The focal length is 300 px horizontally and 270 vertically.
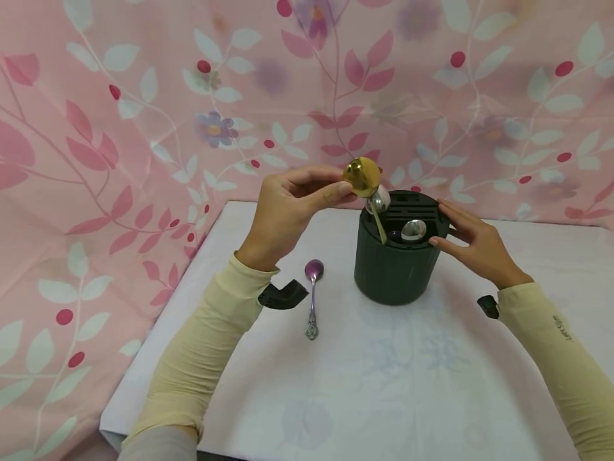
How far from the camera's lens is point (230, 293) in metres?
0.328

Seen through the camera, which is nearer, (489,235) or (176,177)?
(489,235)

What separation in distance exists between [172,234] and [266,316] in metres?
0.275

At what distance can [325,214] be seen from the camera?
851 mm

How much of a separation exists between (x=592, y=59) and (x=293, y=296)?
591mm

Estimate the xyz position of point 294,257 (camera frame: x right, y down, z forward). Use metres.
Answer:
(-0.028, 0.072, 0.715)

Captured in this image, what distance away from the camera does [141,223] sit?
0.557 m

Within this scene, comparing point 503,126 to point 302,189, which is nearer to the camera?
point 302,189

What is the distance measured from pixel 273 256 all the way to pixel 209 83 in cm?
46.8

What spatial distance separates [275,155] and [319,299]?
1.275 ft

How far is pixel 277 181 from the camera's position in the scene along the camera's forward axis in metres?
0.310

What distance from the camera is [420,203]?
51.0 centimetres

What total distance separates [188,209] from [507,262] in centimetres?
61.4

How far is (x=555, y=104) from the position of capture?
479 millimetres

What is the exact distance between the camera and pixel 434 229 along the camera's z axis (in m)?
0.464

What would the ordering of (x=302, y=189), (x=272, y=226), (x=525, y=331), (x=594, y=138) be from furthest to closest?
(x=594, y=138) > (x=525, y=331) > (x=302, y=189) > (x=272, y=226)

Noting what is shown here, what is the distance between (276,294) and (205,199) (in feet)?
1.537

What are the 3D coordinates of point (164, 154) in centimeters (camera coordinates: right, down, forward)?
(-28.1, -16.7, 61.7)

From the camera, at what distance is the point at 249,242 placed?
1.048 feet

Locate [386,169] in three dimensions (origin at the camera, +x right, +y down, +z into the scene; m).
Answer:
(0.184, -0.155, 0.674)

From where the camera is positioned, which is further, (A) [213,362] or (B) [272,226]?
(A) [213,362]

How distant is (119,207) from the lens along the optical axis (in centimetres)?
48.6

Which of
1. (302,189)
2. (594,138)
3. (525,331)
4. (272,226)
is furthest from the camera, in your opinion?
(594,138)
